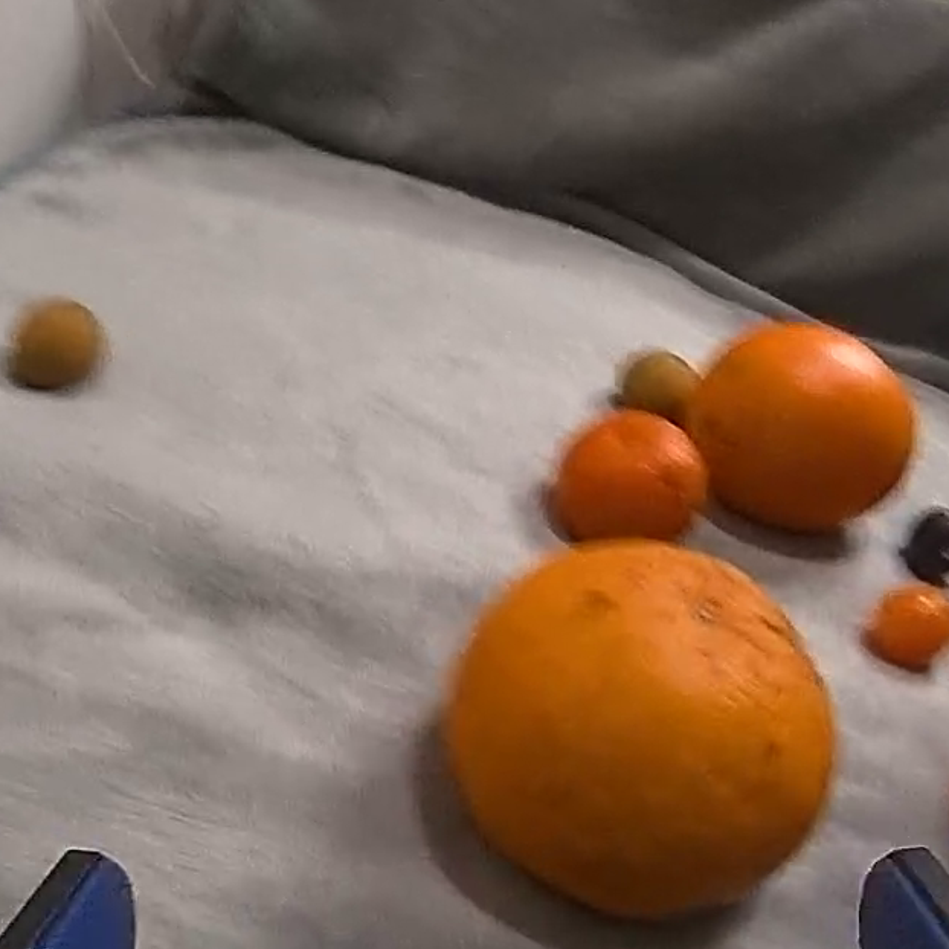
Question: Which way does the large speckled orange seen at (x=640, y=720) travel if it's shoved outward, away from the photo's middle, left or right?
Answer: right

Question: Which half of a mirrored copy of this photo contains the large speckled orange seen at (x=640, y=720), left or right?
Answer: left

